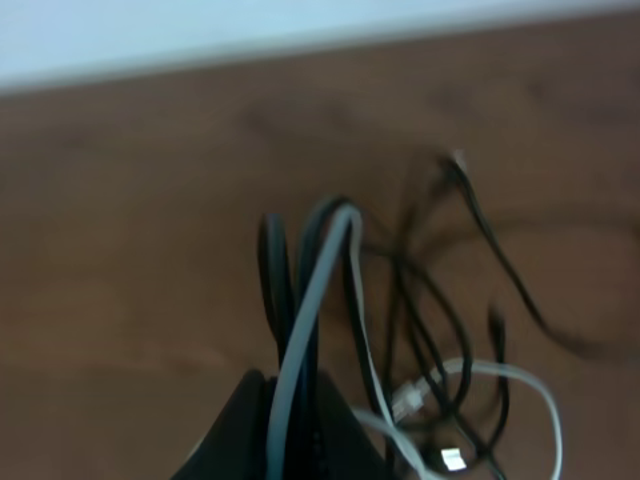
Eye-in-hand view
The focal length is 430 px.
The z-distance from the camera to the spot at x=563, y=276 is 36.2 cm.
From the lens, the spot at x=618, y=459 is about 31.0 cm away.
Along the camera's viewing axis, the spot at x=262, y=360 is 35.0 cm out.
From the look of it, the spot at x=430, y=334 is 35.0 cm from the camera.
The depth at the spot at x=524, y=414 is 32.4 cm.
The Euclidean distance from the spot at x=618, y=459 to the spot at x=262, y=360 measures 26.0 cm.
